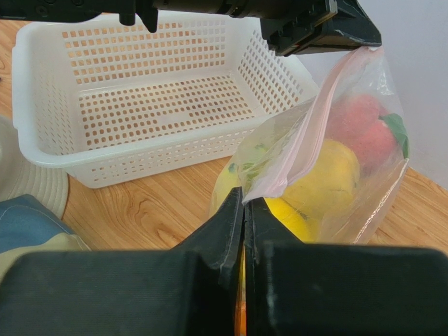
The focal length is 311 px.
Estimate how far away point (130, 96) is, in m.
0.496
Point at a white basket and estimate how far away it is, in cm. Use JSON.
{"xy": [141, 98], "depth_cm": 49.6}
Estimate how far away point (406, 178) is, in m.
0.478
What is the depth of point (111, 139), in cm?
43.6
